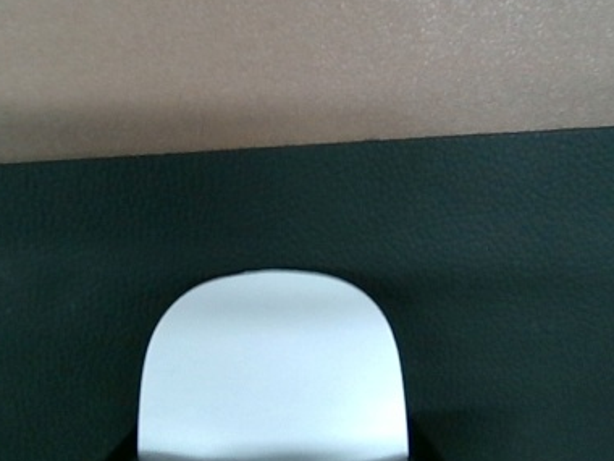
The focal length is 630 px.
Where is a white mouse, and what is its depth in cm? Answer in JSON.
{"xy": [273, 434], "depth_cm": 13.7}
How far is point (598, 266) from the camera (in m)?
0.150
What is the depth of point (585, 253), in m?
0.149
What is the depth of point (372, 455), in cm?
13.7
